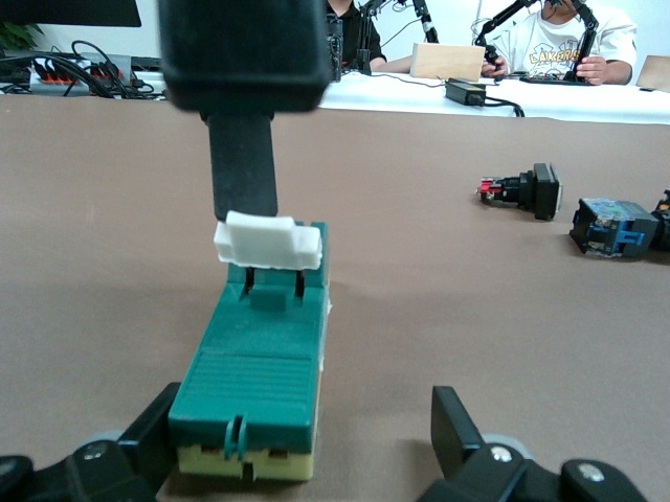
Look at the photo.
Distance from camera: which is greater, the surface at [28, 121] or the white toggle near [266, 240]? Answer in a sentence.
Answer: The surface at [28, 121] is deeper.
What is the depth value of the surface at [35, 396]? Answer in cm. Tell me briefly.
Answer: Around 15.6 centimeters.
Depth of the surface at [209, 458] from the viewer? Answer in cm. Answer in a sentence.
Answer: It's 12.7 centimeters away.
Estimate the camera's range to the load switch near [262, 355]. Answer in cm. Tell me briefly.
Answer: Looks like 14.1 centimeters.
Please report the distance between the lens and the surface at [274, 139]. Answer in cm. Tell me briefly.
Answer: Approximately 49.4 centimeters.
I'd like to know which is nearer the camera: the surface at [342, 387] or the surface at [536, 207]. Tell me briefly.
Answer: The surface at [342, 387], by the look of it.
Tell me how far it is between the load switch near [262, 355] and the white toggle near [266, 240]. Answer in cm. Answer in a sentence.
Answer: It comes to 4.0 centimeters.
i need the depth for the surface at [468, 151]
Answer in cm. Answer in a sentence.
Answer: The surface at [468, 151] sits about 49.4 centimeters away.
